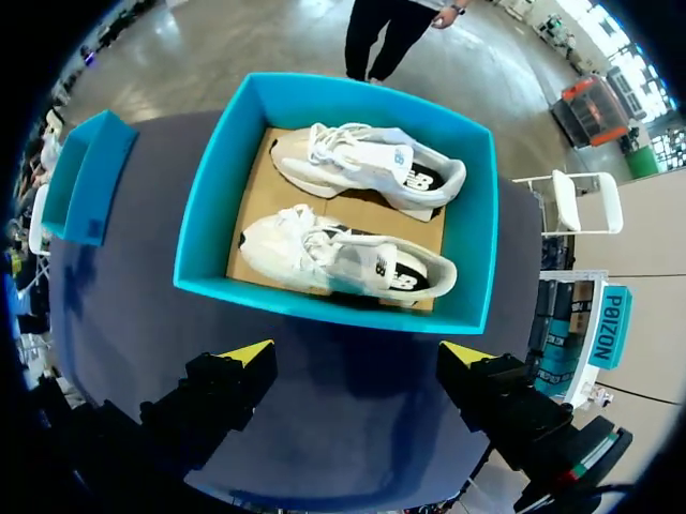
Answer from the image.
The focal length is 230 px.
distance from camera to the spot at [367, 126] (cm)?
26.4 centimeters
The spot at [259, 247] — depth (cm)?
27.5 centimeters
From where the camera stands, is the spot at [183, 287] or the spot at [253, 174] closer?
The spot at [183, 287]
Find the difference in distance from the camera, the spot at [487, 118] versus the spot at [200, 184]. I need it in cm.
117.8 centimeters
